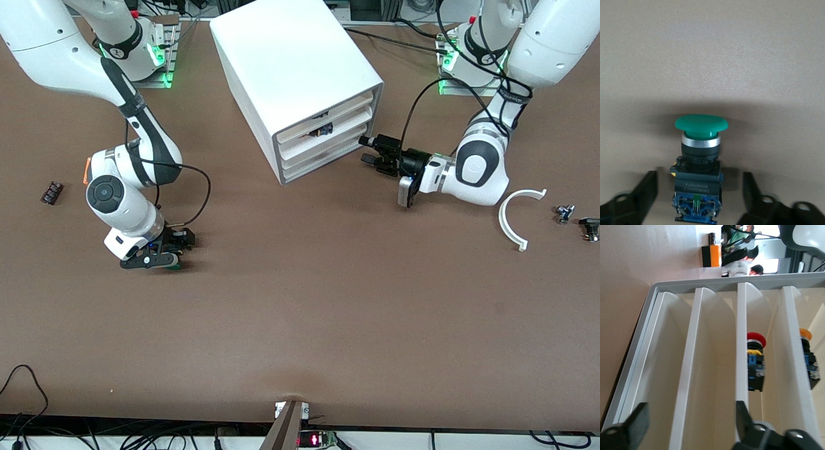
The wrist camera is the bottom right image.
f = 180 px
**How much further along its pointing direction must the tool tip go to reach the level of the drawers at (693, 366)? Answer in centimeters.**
Roughly 6.4 centimeters ahead of the tips.

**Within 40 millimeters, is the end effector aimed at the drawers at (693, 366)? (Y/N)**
Y.

